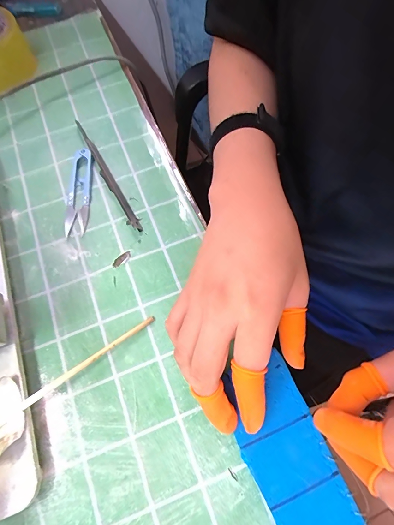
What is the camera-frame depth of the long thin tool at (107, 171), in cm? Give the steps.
Opposite edges: (75, 123), (139, 232)
Actual size across the line of sight: about 13.6 cm
Size in pixels = sqrt((139 - 75)^2 + (232 - 123)^2) = 126 px
Focal length: about 290 px
Depth = focal length * actual size / size in pixels = 290 * 13.6 / 126 = 31.3 cm
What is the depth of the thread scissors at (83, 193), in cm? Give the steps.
Opposite edges: (88, 148), (80, 234)
Actual size across the line of sight: about 9.0 cm
Size in pixels = sqrt((88 - 80)^2 + (234 - 148)^2) = 86 px
Depth = focal length * actual size / size in pixels = 290 * 9.0 / 86 = 30.3 cm
